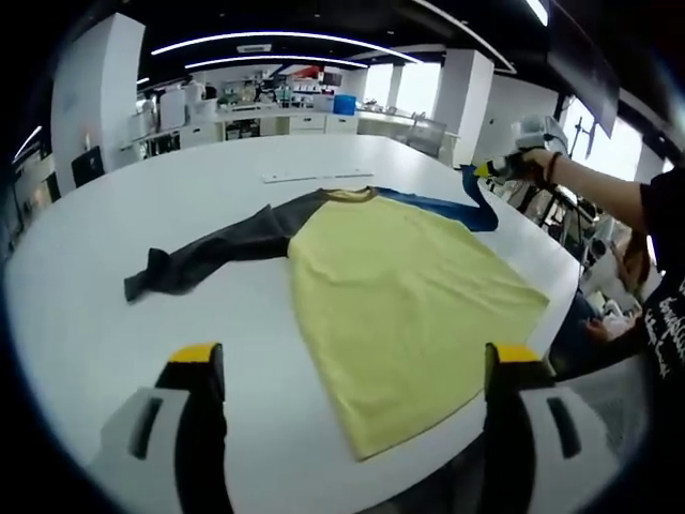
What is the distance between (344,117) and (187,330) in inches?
102.77

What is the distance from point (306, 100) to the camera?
4.663 m

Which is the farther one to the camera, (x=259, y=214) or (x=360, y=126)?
(x=360, y=126)

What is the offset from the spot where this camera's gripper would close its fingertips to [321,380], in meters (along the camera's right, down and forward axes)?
(-0.024, 0.062, 0.051)

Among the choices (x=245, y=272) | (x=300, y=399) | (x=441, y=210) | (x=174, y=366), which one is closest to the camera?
(x=174, y=366)

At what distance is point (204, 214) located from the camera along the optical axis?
14.18 inches

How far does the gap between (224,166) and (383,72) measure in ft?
21.654

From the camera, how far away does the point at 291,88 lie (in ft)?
14.844

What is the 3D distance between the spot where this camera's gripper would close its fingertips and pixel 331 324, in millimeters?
102

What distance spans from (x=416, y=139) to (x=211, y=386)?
3121mm

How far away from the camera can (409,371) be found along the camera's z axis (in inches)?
7.41

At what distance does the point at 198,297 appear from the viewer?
0.724 feet

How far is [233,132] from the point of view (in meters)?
3.764

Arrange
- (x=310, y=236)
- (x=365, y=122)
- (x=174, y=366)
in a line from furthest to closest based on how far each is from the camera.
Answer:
(x=365, y=122), (x=310, y=236), (x=174, y=366)

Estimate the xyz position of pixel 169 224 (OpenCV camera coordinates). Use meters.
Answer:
(-0.348, -0.055, 0.324)

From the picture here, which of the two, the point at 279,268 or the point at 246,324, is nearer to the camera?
the point at 246,324

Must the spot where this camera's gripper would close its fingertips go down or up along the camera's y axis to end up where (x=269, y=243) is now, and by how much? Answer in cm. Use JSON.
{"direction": "up", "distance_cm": 6.3}

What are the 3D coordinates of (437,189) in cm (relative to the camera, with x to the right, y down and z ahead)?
(24.7, -18.6, 60.4)

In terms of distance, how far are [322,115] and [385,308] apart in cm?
246.7

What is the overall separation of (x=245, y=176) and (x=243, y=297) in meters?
0.409

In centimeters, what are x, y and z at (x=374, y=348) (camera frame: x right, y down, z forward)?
(2.1, 9.2, 20.5)

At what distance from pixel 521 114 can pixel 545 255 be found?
15.103 feet

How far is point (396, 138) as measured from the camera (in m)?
2.897

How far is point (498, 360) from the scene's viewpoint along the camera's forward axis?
3.12 inches

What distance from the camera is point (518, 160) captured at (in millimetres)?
310

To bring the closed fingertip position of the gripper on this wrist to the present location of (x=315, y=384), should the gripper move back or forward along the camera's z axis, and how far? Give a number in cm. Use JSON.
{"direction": "forward", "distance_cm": 4.7}

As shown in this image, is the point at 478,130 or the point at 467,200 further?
the point at 478,130
